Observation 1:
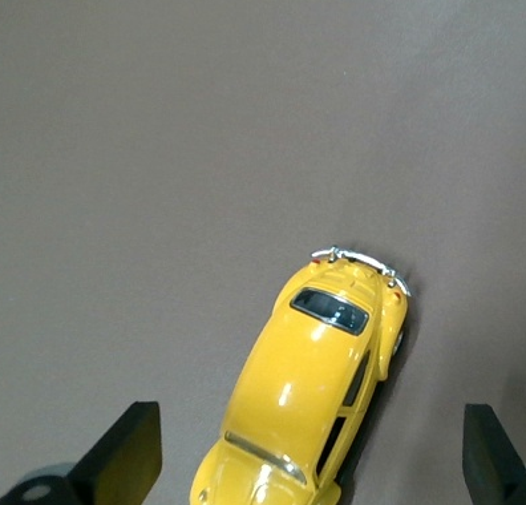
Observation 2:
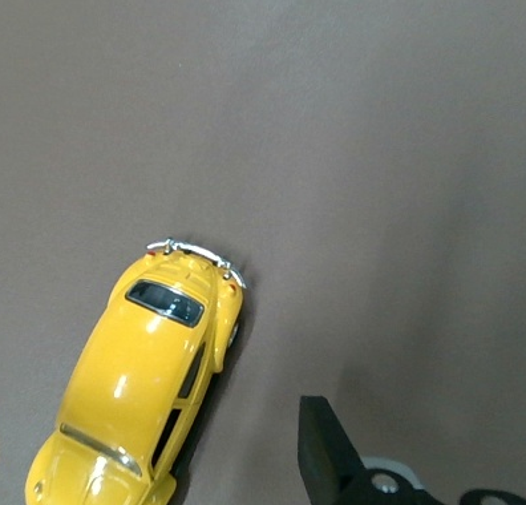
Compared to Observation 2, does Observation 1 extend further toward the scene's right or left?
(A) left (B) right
(A) left
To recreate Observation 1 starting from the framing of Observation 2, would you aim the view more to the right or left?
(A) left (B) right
(A) left
